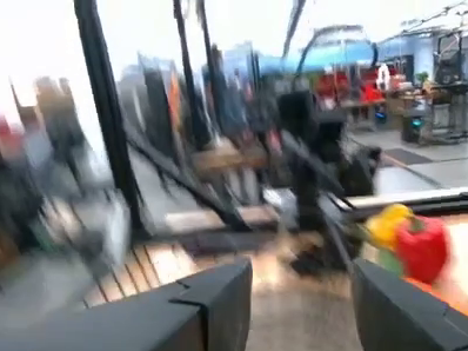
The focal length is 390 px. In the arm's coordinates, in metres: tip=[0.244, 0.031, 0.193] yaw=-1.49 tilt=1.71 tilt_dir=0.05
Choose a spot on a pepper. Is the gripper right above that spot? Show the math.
Pepper: at (423, 250)
Where the gripper would land: below the picture
Offset right in the picture ~ 0.166 m
Offset up in the picture ~ 0.364 m
Picture right, in the arm's axes = (cos(yaw), sin(yaw)) = (cos(-1.49), sin(-1.49)) = (0.081, -0.997)
Picture up, in the arm's axes = (-sin(yaw), cos(yaw)) = (0.997, 0.081)
Move = offset right * picture right + offset up * picture up = 0.166 * (0.081, -0.997) + 0.364 * (0.997, 0.081) = (0.376, -0.136) m
Target = tip + move = (0.244, 0.031) + (0.376, -0.136) = (0.620, -0.105) m
Distance to move = sqrt(0.376**2 + (-0.136)**2) = 0.400 m
Lined up (within 0.02 m)? 0.400 >= 0.02, so no
